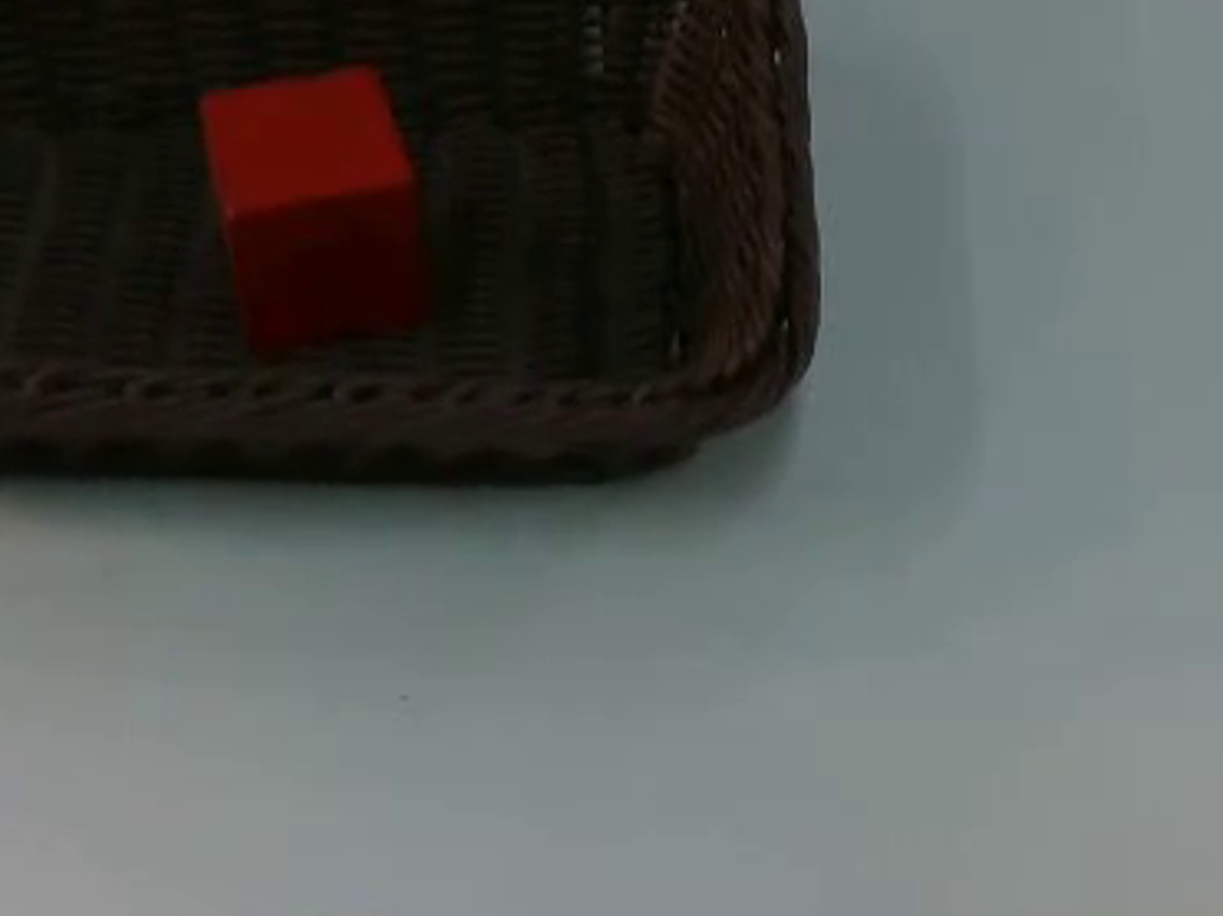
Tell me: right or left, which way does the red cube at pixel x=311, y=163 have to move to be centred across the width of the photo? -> Right.
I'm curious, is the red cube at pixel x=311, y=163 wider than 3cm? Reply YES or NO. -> YES.
